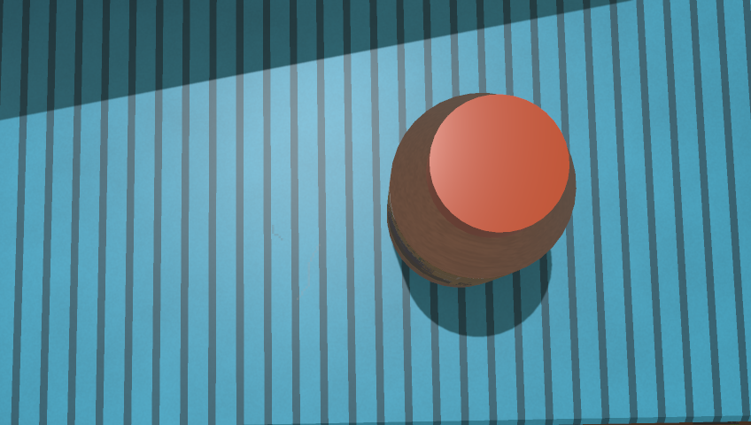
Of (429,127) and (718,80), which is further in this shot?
(718,80)

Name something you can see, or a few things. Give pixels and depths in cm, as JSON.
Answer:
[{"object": "bottle", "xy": [479, 189], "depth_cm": 19.8}]

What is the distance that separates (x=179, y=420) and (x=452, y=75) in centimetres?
14.0

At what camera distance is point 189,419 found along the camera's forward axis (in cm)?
28.8

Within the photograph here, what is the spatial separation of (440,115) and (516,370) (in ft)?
0.340

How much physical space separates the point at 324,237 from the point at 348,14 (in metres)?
0.074

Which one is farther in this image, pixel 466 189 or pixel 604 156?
pixel 604 156

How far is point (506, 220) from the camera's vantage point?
0.197m

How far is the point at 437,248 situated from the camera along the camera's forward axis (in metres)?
0.221

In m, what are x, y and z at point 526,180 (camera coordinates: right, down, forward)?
(0.032, -0.007, 0.198)

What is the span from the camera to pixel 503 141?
0.653 ft

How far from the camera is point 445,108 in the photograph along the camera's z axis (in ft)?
0.737

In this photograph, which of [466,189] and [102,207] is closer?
[466,189]

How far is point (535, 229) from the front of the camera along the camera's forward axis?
214 millimetres

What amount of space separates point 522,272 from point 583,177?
0.036 metres

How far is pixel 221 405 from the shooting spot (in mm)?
289

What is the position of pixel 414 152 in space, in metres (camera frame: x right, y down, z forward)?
(0.009, -0.014, 0.220)

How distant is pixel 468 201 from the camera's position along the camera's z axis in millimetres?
197
